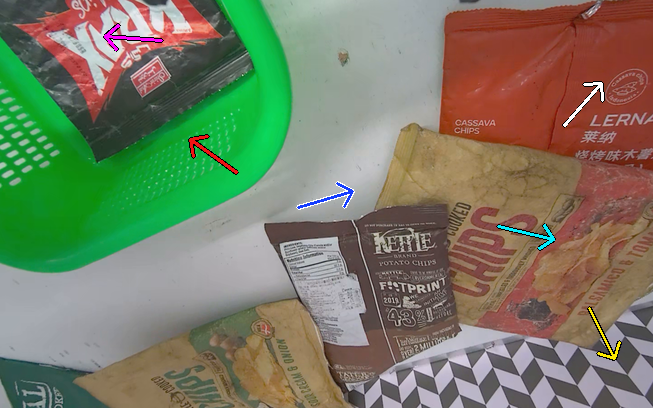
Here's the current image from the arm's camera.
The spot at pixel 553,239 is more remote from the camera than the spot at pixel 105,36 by 1.5 inches.
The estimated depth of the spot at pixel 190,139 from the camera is 10.0 inches.
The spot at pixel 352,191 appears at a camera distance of 11.5 inches.
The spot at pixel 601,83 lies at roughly 8.3 inches from the camera.
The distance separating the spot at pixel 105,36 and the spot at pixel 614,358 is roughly 22.5 inches.
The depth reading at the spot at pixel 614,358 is 13.7 inches.
